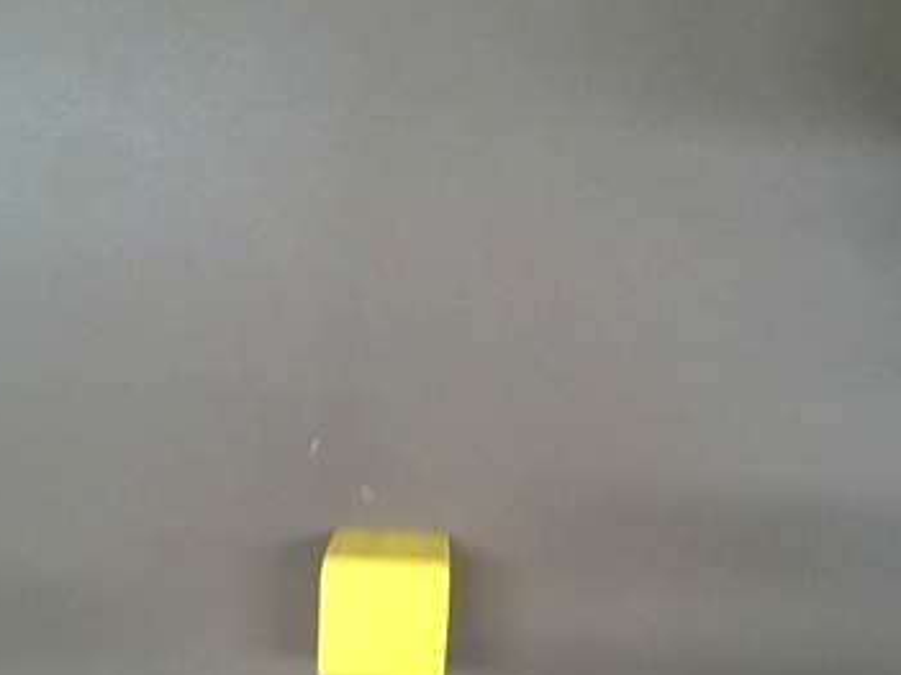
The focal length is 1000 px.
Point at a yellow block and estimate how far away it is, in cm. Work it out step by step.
Location: (386, 578)
Edge pixels: (319, 610), (447, 610)
Apparent size = 447 - 319 = 128 px
Real size ≈ 4.9 cm
Depth = focal length × real size / apparent size = 1000 × 4.9 / 128 = 38.3 cm
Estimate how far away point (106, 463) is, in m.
0.428
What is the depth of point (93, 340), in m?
0.420
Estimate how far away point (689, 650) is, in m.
0.434
